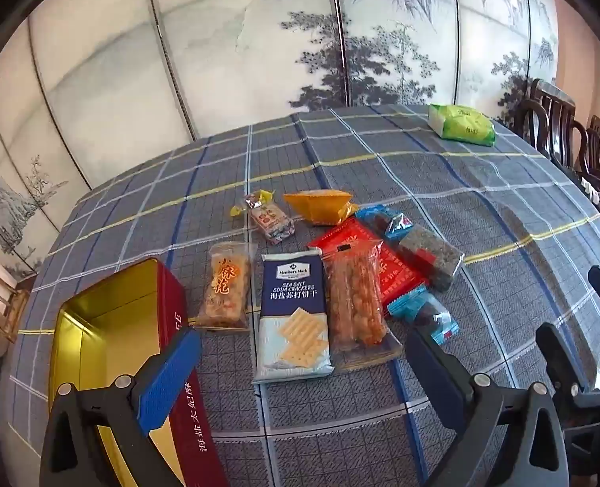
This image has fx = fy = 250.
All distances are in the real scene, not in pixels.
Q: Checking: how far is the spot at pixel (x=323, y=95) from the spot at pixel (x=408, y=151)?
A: Around 42.5 cm
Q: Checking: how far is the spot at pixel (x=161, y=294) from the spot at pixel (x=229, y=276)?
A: Around 6.3 cm
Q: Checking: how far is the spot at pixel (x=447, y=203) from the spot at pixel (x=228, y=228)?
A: Around 26.8 cm
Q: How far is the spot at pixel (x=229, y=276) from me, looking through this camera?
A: Around 20.8 cm
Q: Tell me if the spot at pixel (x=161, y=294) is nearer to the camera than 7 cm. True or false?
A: False
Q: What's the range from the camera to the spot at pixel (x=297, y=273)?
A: Around 20.3 cm
